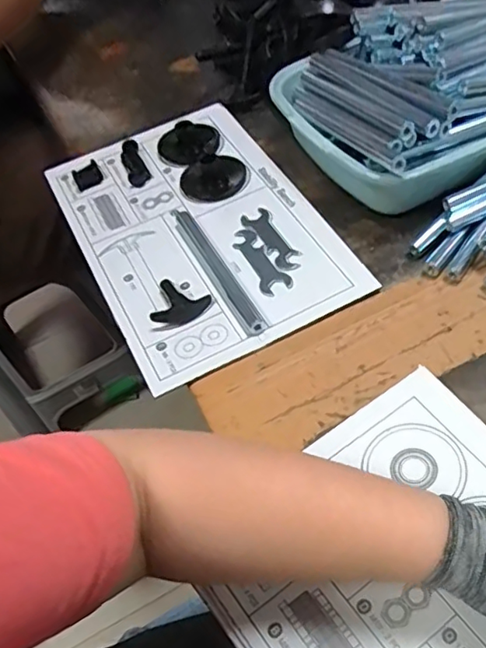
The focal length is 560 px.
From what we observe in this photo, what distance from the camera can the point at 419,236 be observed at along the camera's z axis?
1.726 ft

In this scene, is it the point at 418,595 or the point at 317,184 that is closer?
the point at 418,595

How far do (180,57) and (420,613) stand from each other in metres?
0.783

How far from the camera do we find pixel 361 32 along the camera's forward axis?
0.631 metres

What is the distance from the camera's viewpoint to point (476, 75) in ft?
1.791

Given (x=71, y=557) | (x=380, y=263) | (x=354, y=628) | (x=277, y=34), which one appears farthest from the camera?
(x=277, y=34)

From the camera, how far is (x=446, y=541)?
26.6cm

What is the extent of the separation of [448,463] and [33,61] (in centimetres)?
83.4

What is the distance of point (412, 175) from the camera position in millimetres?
509

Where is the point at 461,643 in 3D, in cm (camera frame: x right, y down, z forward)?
(13.2, 19.3, 29.8)

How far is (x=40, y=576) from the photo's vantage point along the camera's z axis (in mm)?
218

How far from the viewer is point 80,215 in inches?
25.75

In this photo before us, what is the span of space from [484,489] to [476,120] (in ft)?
1.141

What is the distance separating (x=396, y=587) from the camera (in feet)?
1.071

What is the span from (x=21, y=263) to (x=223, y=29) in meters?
0.461

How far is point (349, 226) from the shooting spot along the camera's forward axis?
572 millimetres

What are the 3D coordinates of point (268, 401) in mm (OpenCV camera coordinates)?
(22, 65, 453)

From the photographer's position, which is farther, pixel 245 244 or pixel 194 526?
pixel 245 244

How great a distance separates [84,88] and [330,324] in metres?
0.602

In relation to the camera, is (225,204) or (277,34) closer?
(225,204)

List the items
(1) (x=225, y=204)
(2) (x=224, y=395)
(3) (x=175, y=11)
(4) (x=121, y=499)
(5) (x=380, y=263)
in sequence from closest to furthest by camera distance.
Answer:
(4) (x=121, y=499), (2) (x=224, y=395), (5) (x=380, y=263), (1) (x=225, y=204), (3) (x=175, y=11)

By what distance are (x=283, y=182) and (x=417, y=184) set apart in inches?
6.29

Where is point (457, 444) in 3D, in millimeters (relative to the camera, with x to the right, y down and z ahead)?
(157, 87, 383)
